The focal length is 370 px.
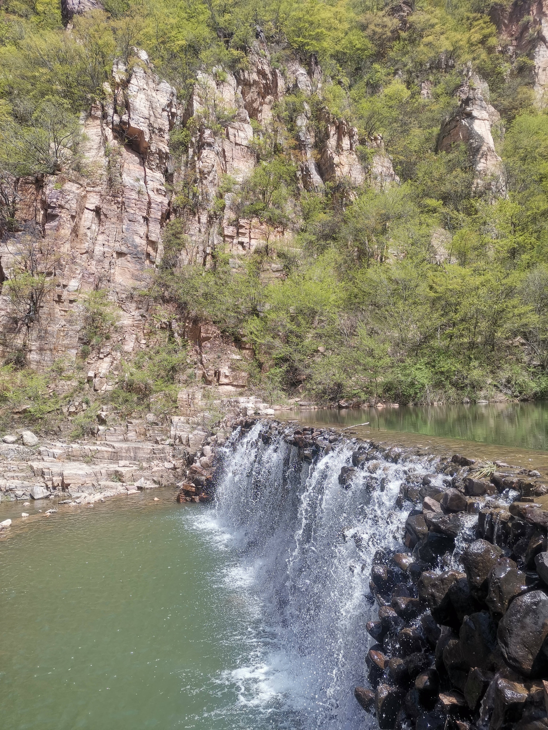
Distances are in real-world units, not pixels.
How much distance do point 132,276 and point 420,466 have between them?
1831cm

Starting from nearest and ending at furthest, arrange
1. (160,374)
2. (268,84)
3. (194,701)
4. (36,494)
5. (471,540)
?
1. (471,540)
2. (194,701)
3. (36,494)
4. (160,374)
5. (268,84)

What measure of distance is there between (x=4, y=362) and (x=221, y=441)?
10.8m

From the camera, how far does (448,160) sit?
93.1ft

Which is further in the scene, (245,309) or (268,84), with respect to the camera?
(268,84)

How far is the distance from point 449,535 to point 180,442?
1153 cm

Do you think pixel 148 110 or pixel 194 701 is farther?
pixel 148 110

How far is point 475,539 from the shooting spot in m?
3.09

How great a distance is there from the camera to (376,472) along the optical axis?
17.2 feet

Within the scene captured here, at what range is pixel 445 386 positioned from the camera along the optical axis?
1667 centimetres

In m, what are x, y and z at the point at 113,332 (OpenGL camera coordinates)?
(-7.77, 1.57, -18.09)

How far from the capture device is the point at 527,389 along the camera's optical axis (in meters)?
15.8

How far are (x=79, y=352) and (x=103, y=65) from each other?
17677 mm

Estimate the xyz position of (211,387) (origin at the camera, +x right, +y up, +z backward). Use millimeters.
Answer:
(-2973, -1051, -17656)

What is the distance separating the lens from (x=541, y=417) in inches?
401

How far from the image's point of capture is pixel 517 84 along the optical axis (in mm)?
33344

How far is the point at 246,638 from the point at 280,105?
31272 mm

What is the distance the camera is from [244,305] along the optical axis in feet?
66.1

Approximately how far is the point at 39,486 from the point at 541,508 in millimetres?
12823

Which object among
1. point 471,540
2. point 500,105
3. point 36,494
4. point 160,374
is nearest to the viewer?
point 471,540

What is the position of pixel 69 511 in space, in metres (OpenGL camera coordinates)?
(-5.63, -4.05, -10.28)

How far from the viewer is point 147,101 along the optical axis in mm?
21922
